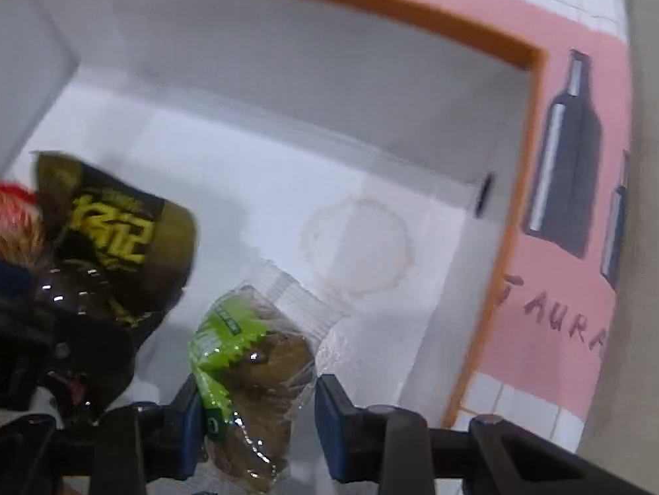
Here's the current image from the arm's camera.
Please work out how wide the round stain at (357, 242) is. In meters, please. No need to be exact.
around 0.06 m
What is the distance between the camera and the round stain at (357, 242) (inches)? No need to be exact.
around 10 in
